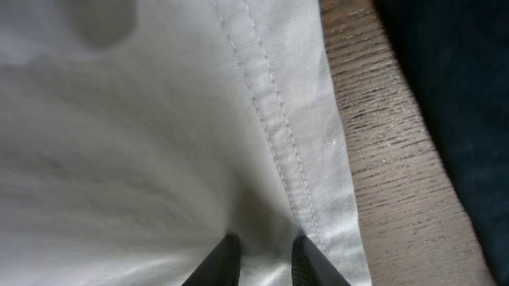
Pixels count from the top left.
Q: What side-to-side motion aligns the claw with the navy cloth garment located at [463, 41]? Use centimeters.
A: right: 4.4
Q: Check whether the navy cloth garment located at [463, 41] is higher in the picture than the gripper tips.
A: yes
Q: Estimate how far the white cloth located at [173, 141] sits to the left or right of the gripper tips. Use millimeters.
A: left: 26
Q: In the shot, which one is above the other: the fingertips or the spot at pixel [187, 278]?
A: the fingertips
